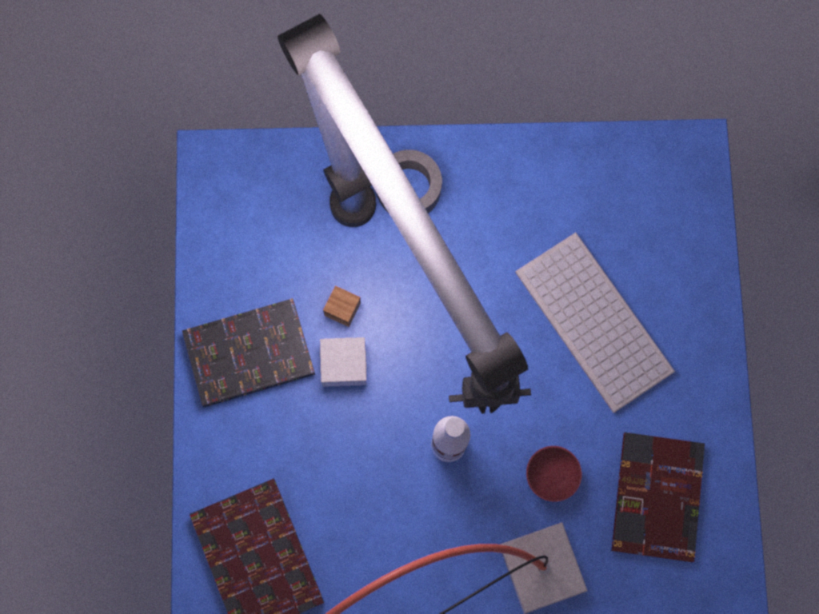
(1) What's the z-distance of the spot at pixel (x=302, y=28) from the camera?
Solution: 1.85 m.
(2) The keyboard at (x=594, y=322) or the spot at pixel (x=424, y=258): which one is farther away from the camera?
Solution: I think the keyboard at (x=594, y=322).
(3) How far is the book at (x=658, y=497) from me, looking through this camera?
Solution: 2.23 m from the camera.
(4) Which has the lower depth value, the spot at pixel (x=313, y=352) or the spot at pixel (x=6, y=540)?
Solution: The spot at pixel (x=313, y=352) is the nearer one.
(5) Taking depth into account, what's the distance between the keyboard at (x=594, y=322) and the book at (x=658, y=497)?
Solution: Estimated: 0.32 m.
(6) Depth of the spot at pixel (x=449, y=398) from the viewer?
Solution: Maybe 2.04 m.
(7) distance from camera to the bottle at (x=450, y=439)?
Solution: About 2.07 m.
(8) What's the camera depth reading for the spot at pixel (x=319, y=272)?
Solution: The spot at pixel (x=319, y=272) sits about 2.32 m away.
